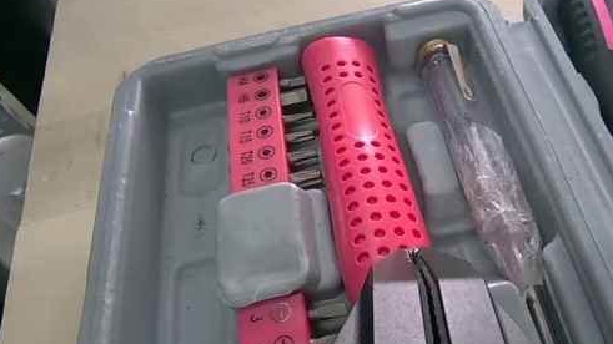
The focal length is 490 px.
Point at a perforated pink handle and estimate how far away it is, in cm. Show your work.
Location: (377, 219)
Edge pixels: (325, 172), (401, 157)
Size in pixels = √((401 - 325)² + (172 - 157)²) = 77 px
Actual size ≈ 2.0 cm
Distance from the camera = focal length · actual size / size in pixels = 490 · 2.0 / 77 = 12.7 cm
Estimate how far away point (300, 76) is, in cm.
15.8
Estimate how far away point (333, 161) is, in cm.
13.0
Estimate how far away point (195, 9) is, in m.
0.21
